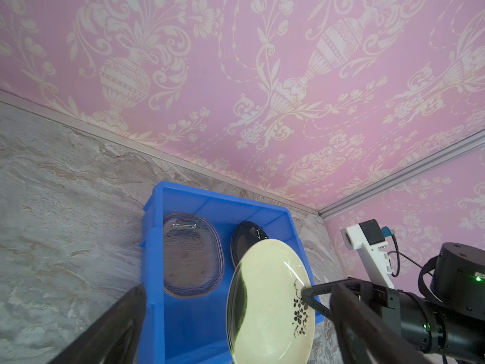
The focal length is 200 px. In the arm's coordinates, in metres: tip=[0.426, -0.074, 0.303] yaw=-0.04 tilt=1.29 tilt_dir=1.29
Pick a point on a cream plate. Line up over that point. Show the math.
Cream plate: at (269, 317)
Spot straight below the gripper: (88, 350)
Error right in the picture ≈ 0.161 m
Error up in the picture ≈ 0.027 m
Picture right, in the arm's axes = (cos(yaw), sin(yaw)) = (cos(-0.04), sin(-0.04)) = (0.999, -0.040)
Picture up, in the arm's axes = (-sin(yaw), cos(yaw)) = (0.040, 0.999)
Move = error right * picture right + error up * picture up = 0.161 * (0.999, -0.040) + 0.027 * (0.040, 0.999) = (0.162, 0.021) m
Target = tip + move = (0.426, -0.074) + (0.162, 0.021) = (0.588, -0.053) m
Distance to move = sqrt(0.162^2 + 0.021^2) = 0.163 m
Lined up already (within 0.02 m)? 0.163 >= 0.02, so no
